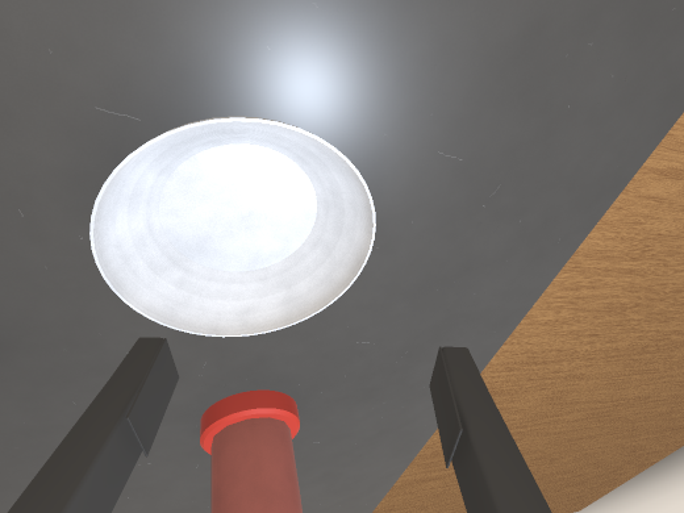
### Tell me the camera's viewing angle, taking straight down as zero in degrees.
44 degrees

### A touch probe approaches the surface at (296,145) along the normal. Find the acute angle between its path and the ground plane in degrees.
44 degrees

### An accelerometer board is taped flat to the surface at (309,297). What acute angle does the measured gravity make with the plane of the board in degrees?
32 degrees

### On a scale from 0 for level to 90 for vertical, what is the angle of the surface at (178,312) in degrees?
60 degrees

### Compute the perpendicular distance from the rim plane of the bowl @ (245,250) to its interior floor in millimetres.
30 millimetres

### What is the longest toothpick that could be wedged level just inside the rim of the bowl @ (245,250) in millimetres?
134 millimetres

